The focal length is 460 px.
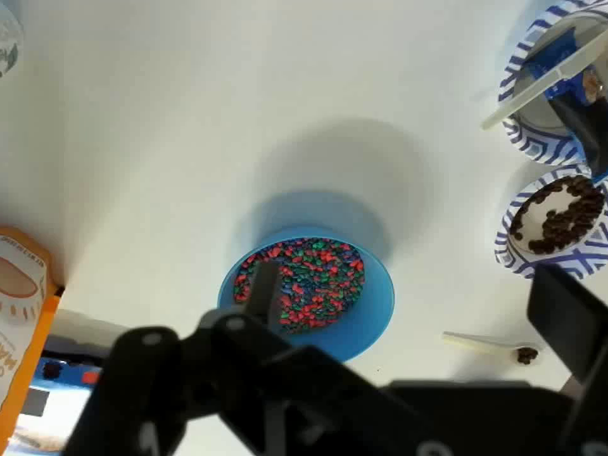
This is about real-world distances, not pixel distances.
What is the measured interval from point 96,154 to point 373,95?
0.260 meters

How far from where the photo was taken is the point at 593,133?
40.2cm

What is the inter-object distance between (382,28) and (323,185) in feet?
0.499

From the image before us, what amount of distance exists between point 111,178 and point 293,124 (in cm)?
18.1

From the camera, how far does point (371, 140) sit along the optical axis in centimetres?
44.0

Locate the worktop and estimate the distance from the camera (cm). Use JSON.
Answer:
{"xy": [160, 158], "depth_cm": 43.9}

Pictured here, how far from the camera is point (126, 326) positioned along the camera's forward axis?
0.545 m

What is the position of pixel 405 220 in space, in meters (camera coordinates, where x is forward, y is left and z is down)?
(0.489, -0.107, -0.008)

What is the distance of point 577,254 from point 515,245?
6.7 centimetres

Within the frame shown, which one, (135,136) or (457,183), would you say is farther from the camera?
(457,183)

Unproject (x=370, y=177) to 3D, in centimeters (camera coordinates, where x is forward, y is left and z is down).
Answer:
(46.0, -6.6, -5.1)

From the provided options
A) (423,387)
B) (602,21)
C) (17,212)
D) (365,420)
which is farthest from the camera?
(17,212)

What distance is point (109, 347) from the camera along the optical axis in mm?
561

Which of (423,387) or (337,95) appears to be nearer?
(423,387)

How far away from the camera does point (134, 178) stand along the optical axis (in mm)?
448

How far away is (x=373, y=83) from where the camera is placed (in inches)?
16.17

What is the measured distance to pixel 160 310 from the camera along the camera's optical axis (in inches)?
21.08

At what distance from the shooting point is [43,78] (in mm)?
397
